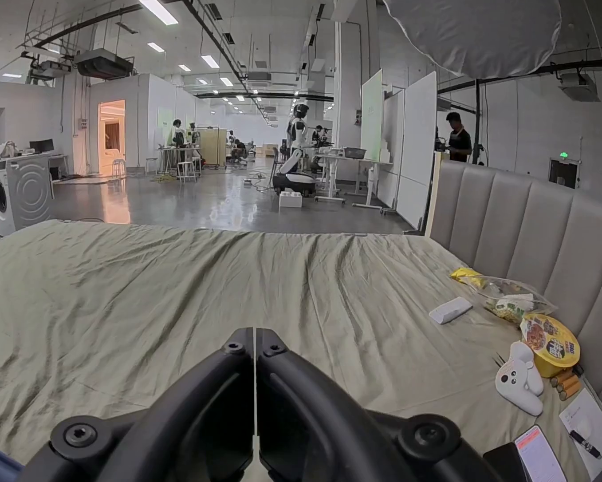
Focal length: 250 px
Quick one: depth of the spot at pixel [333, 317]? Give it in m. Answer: The spot at pixel [333, 317] sits about 0.533m away.
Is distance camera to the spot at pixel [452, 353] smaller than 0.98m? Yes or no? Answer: Yes.
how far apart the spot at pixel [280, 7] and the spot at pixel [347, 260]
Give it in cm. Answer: The distance is about 703.2cm.
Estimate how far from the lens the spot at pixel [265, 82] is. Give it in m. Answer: It's roughly 6.396m from the lens.
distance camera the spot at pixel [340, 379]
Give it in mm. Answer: I'd say 378mm.
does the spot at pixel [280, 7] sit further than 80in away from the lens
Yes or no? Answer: Yes.
